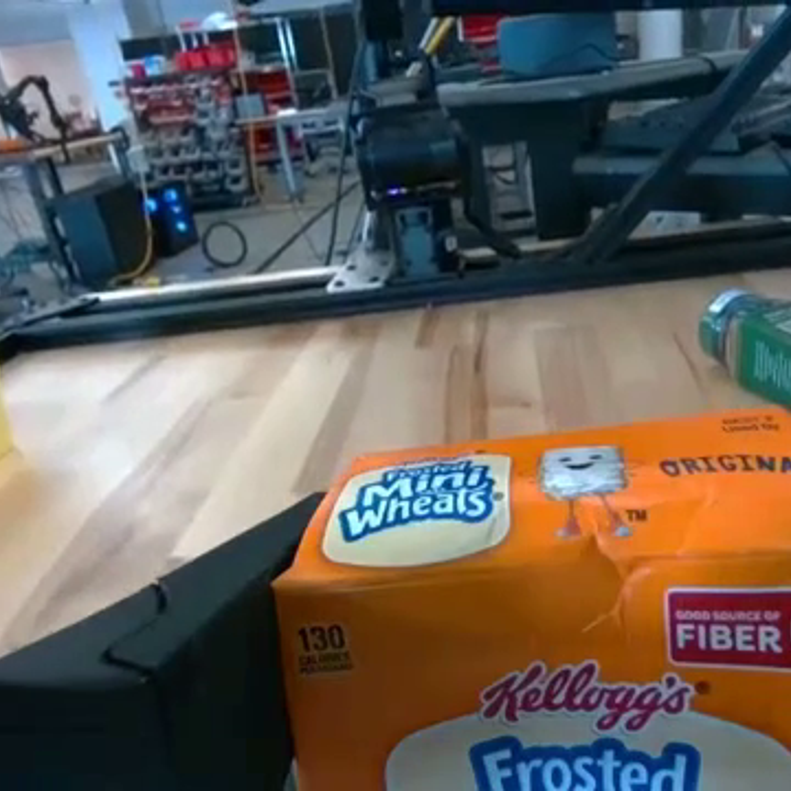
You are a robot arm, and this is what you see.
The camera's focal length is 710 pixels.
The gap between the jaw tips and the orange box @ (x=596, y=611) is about 3.5 centimetres.
